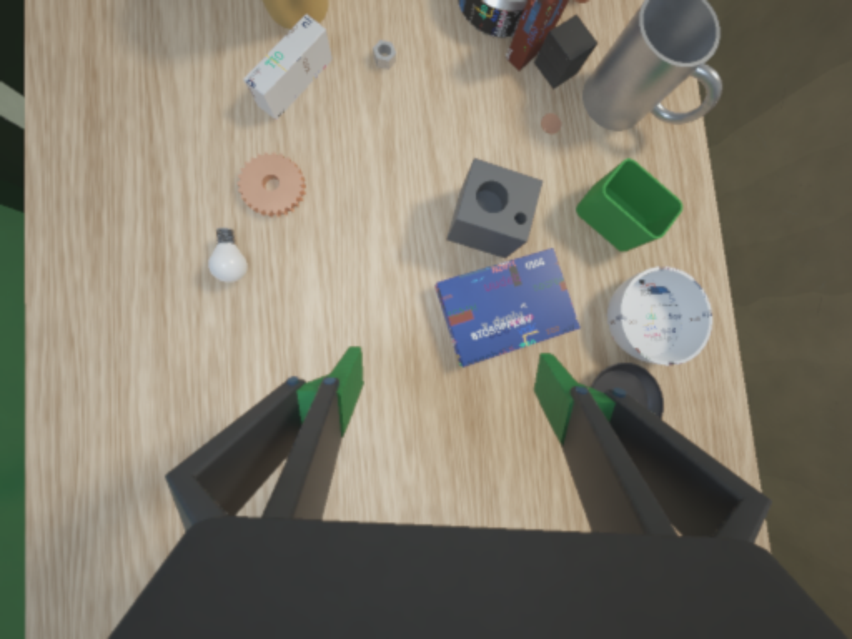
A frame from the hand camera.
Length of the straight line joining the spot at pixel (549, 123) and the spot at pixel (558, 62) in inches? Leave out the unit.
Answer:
2.0
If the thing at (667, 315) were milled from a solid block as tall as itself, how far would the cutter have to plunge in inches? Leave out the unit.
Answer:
1.0
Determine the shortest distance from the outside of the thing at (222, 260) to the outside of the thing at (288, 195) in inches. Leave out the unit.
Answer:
1.0
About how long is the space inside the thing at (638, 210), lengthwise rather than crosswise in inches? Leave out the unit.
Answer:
2.6
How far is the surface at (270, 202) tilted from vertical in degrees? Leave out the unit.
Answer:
88
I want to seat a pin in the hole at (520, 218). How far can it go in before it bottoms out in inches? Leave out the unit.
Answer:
0.6
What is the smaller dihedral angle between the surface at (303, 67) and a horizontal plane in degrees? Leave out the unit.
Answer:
89
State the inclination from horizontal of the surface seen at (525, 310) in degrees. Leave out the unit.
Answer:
0
